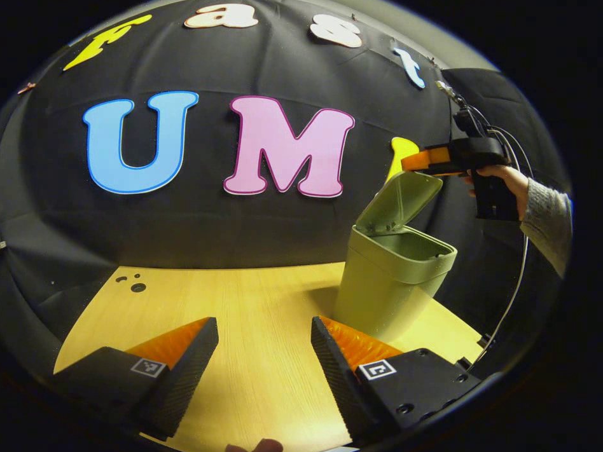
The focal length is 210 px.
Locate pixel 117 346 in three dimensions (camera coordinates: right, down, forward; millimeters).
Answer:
(-395, 320, 235)

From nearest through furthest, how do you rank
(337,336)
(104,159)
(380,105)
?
(337,336) < (104,159) < (380,105)

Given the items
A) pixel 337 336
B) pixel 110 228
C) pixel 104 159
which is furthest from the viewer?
pixel 110 228

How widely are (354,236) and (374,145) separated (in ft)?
1.21

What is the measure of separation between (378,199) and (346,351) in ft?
1.17

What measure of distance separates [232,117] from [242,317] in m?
0.57

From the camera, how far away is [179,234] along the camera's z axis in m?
0.52

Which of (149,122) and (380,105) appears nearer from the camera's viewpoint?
(149,122)

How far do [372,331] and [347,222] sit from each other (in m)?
0.41

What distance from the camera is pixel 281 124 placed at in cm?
45.5

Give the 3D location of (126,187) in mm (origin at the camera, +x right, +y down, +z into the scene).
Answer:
(-430, -116, 365)

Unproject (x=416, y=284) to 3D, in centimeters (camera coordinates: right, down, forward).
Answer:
(20.5, 11.1, 30.2)

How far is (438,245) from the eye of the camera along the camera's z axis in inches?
16.08

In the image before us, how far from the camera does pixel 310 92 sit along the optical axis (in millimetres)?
437

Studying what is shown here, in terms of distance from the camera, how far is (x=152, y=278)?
53.3 cm

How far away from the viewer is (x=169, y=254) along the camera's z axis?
1.786 feet

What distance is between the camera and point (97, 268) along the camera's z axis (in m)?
0.44

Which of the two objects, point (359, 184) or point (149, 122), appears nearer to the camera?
point (149, 122)

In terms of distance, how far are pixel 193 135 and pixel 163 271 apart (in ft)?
1.75

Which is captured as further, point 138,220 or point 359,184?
point 359,184

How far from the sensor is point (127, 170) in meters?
0.34

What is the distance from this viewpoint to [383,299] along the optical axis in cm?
33.8

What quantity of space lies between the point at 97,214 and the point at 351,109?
0.83 metres
